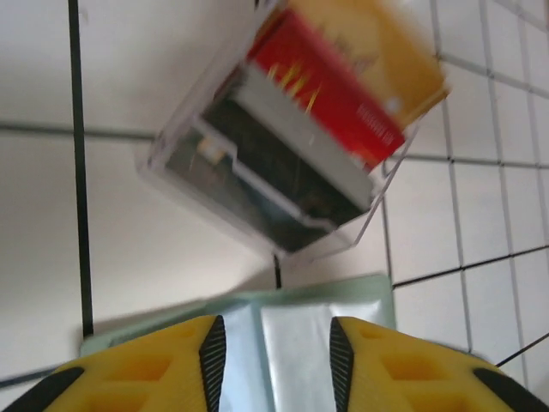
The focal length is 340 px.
[INFO] measured depth of the pale grey card at x=300, y=146: 14 cm.
[INFO] nearer item, the yellow card at x=382, y=39 vs point x=525, y=73: The yellow card at x=382, y=39.
[INFO] est. distance the card holder at x=266, y=176 to point x=525, y=73: 45 cm.
[INFO] the box at x=197, y=163 distance to camera: 15 cm.
[INFO] depth to the card holder at x=266, y=176: 15 cm.
[INFO] distance the red card at x=330, y=81 to point x=210, y=250: 10 cm.
